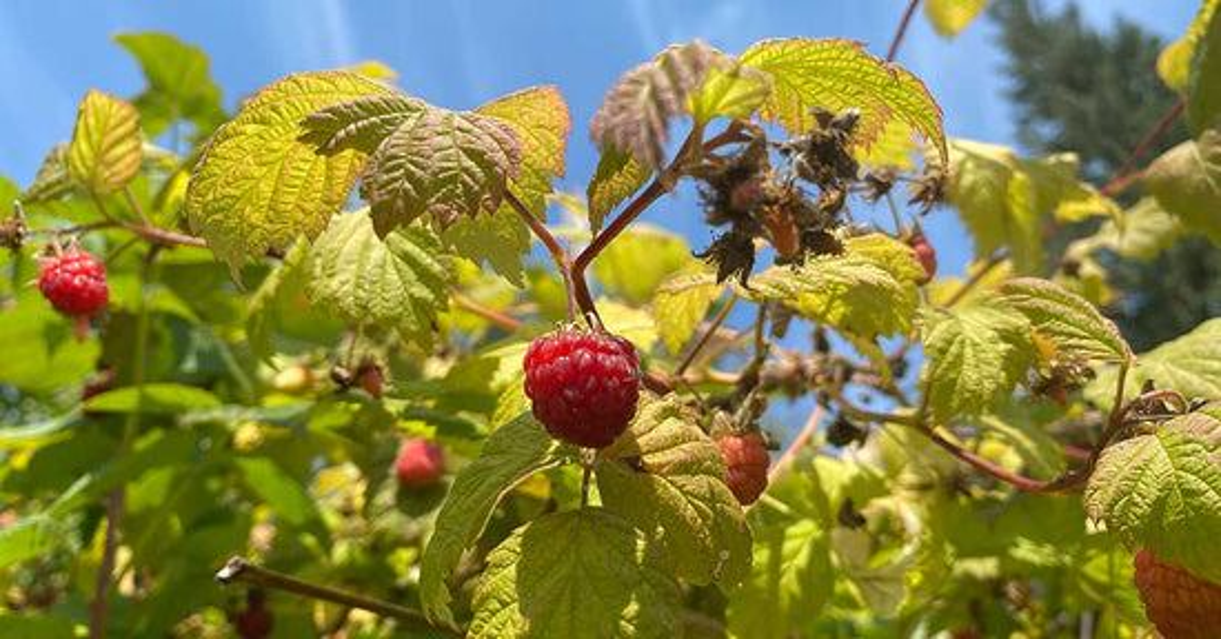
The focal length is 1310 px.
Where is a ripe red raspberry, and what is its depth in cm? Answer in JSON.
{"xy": [582, 384], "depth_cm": 22.6}
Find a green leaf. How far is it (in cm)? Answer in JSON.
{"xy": [842, 89], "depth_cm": 25.2}
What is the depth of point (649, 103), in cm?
20.4
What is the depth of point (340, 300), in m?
0.332
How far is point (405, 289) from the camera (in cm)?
33.5
